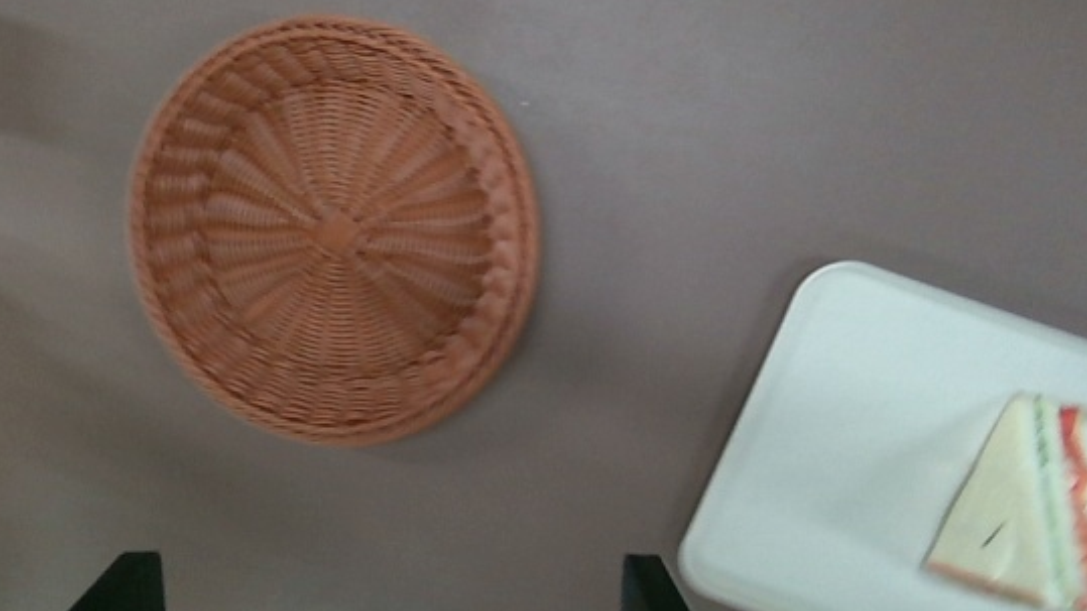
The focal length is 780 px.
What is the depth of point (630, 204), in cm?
55.2
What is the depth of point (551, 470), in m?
0.598
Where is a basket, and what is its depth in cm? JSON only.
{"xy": [329, 222], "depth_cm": 57.7}
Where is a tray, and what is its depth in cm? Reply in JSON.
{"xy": [835, 466], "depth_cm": 56.1}
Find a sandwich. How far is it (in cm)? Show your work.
Location: (1021, 503)
Endpoints: (1007, 599), (1065, 404)
Span in pixels = √((1065 - 1007)² + (599 - 404)²) = 203 px
Real span ≈ 14.7 cm
Distance = focal length × real span / span in pixels = 780 × 14.7 / 203 = 56.5 cm
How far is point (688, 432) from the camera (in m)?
0.575
